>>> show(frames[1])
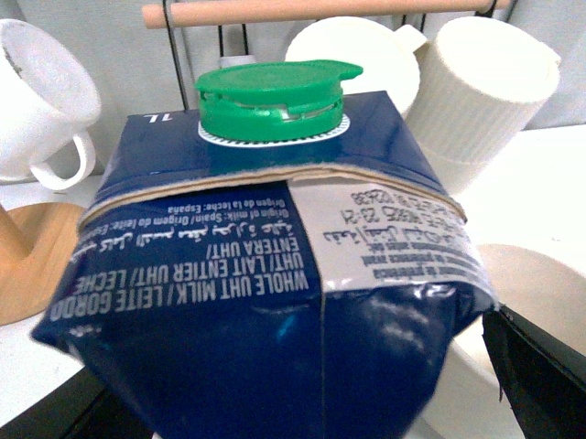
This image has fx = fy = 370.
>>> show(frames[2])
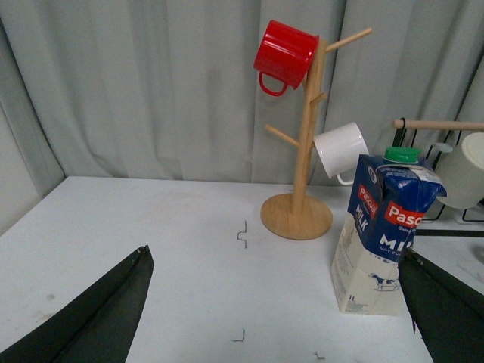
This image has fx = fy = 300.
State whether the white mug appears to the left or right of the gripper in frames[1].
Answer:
left
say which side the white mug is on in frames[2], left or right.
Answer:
right
